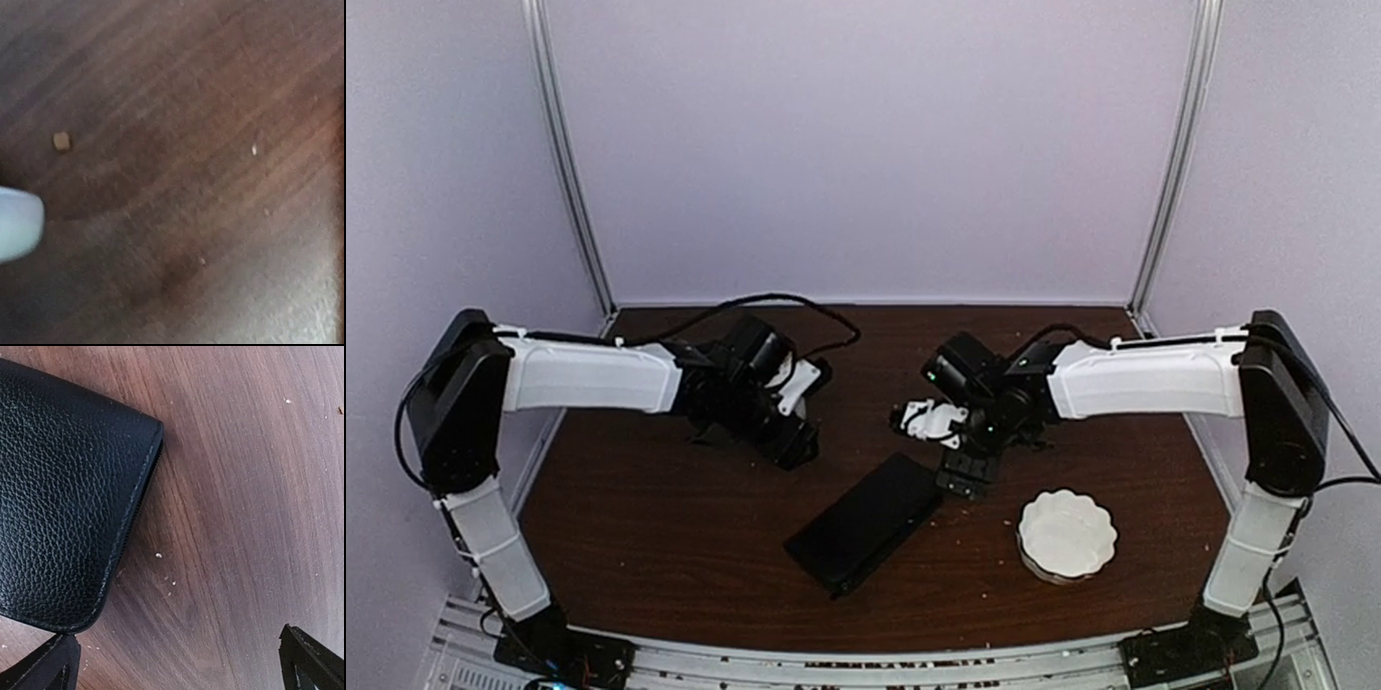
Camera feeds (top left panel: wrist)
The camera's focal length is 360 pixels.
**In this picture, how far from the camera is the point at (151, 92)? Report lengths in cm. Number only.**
16.7

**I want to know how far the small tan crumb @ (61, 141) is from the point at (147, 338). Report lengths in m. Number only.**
0.098

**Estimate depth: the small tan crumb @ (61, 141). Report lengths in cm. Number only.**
16.1

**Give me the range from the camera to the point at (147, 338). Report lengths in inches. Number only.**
5.8

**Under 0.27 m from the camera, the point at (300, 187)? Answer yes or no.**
yes

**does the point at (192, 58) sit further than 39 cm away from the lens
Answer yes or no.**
no

